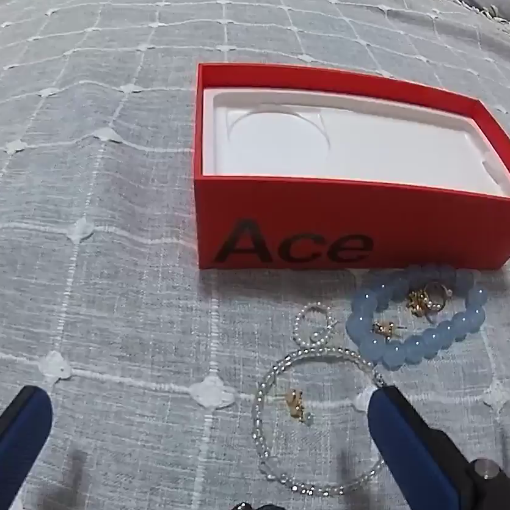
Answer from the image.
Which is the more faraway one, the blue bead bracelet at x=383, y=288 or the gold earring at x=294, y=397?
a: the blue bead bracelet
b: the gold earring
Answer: a
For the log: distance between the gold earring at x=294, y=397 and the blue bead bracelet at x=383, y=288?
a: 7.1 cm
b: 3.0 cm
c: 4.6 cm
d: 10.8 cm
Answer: a
